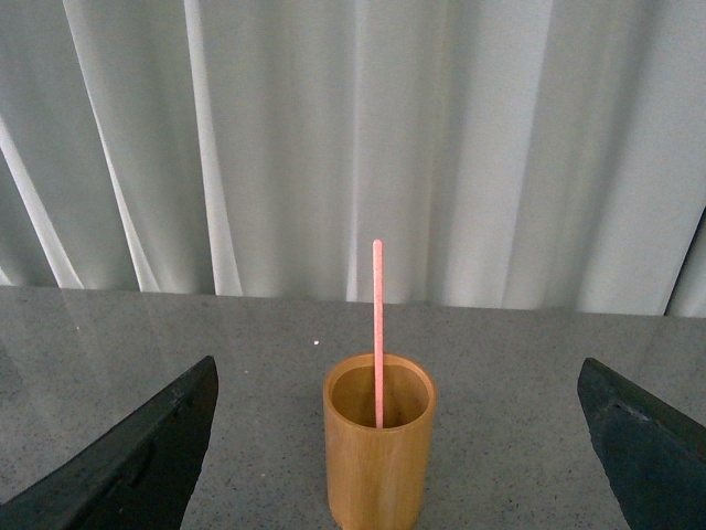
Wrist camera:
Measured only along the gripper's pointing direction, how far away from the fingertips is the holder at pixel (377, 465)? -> 116 millimeters.
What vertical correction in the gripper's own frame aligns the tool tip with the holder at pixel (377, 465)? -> Down: 195 millimeters.
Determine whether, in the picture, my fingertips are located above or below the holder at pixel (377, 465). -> Above.
